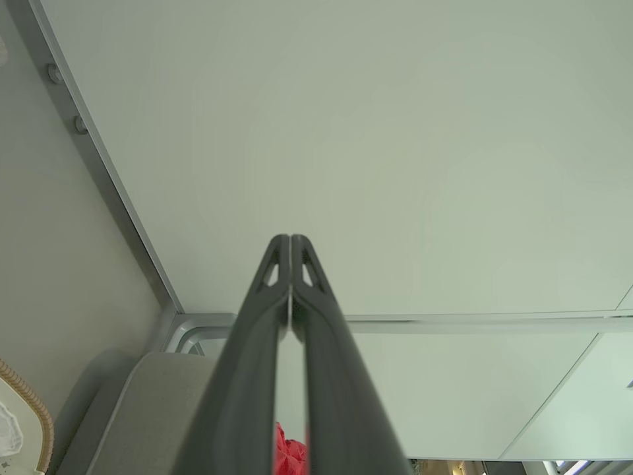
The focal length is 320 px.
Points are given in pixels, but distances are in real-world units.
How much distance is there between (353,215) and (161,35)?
47.0 cm

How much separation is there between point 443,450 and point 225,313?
1.121 m

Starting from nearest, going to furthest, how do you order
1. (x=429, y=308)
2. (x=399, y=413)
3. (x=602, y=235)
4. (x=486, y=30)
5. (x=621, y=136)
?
(x=486, y=30), (x=621, y=136), (x=602, y=235), (x=429, y=308), (x=399, y=413)

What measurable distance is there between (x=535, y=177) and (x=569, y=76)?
6.78 inches

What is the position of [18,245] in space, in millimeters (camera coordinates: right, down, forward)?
(-490, 14, 464)

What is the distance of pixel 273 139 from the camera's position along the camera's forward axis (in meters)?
0.572

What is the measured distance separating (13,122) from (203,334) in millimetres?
679

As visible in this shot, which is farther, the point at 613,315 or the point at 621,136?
the point at 613,315

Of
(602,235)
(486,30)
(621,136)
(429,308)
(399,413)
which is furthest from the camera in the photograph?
(399,413)

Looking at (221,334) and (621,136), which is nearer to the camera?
(621,136)

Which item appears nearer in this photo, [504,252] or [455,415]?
[504,252]

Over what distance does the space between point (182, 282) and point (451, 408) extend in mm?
996

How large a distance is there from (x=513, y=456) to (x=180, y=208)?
150.7 centimetres

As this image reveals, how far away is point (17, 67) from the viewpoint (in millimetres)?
458

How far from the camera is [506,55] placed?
480 mm

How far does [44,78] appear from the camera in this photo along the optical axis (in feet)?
1.683

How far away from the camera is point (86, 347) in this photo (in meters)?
0.606

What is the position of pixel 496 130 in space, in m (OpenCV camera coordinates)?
(0.298, -0.178, 0.551)

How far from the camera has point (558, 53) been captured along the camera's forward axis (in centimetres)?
47.7

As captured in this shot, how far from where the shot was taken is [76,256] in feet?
1.938

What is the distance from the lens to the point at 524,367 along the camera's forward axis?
995 mm

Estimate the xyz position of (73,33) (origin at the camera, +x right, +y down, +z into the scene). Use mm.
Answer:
(-395, -334, 456)

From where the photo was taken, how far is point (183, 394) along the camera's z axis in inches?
23.05
